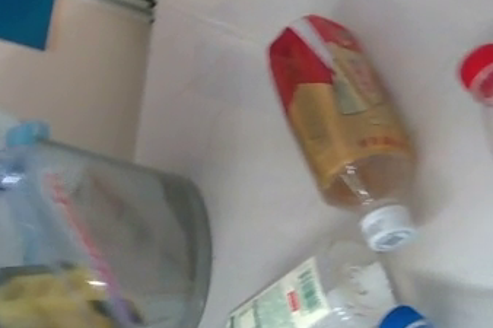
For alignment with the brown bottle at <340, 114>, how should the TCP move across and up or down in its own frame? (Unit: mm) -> right: 82mm, down: 115mm
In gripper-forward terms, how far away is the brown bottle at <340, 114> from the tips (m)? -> 0.270m
